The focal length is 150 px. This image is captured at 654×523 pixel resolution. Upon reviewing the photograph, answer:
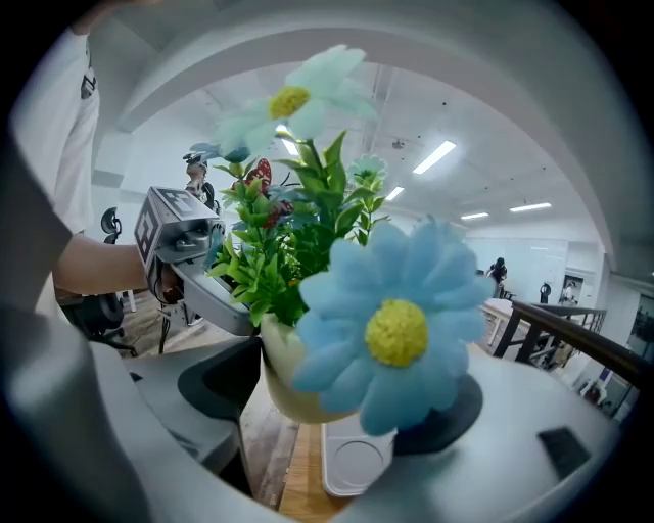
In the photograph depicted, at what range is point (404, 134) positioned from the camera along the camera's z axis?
2.33 meters

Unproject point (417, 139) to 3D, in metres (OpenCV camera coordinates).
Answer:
(1.831, -2.438, 2.357)

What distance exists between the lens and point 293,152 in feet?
9.11

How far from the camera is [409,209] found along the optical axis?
5230 millimetres

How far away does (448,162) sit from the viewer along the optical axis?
272.9 cm

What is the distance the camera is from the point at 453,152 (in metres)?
2.33

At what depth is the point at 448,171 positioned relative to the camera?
3.03 m

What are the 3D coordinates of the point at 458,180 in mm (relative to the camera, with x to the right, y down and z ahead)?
(3687, -2241, 3232)

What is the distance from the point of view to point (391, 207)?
535.0 centimetres

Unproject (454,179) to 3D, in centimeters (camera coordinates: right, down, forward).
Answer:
(355.8, -226.0, 326.2)

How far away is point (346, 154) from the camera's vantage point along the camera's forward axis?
3.41 m

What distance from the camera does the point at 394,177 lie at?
4.10 metres

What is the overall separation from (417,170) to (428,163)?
1.114ft

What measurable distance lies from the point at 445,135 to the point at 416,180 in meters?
2.06
